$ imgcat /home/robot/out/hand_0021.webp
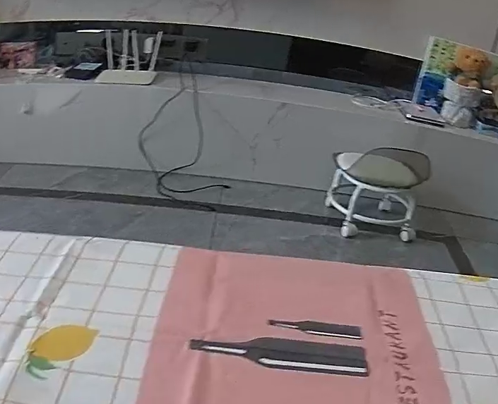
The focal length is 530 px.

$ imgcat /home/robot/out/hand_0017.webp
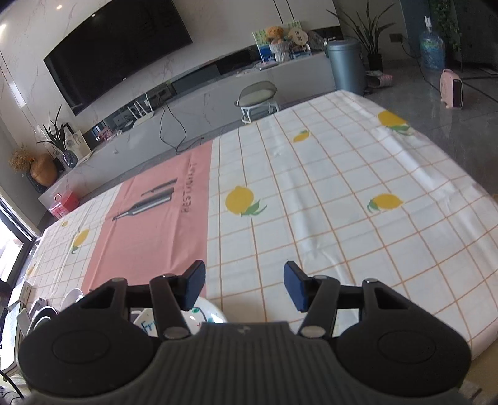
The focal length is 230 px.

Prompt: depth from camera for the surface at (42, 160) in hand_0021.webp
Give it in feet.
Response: 6.0 ft

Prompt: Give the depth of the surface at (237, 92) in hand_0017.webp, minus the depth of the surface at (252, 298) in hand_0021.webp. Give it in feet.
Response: 3.1 ft

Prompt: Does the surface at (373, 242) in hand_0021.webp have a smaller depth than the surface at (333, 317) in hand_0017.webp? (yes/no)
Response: no

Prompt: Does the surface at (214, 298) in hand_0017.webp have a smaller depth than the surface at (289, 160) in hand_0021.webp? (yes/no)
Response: yes

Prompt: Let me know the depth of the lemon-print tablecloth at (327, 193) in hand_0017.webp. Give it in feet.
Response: 1.0 ft

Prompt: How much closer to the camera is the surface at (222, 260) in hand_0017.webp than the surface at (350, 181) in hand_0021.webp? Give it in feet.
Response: 4.3 ft

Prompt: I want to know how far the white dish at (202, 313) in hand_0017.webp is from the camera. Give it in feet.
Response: 0.8 ft

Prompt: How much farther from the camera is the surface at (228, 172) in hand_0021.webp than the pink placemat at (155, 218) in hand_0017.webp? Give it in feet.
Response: 4.6 ft

